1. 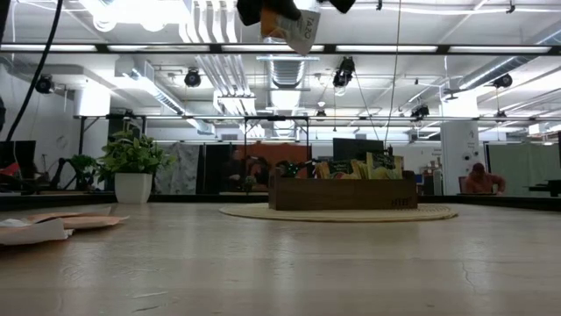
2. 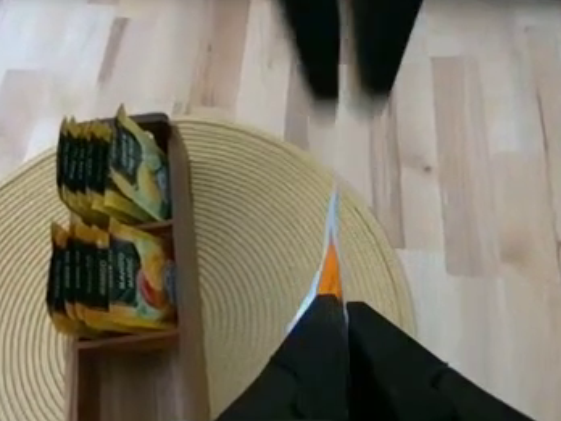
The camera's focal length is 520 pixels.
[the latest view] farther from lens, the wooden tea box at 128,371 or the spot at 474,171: spot at 474,171
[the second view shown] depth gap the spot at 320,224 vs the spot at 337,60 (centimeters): 33.0
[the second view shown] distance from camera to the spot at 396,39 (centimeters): 8.1
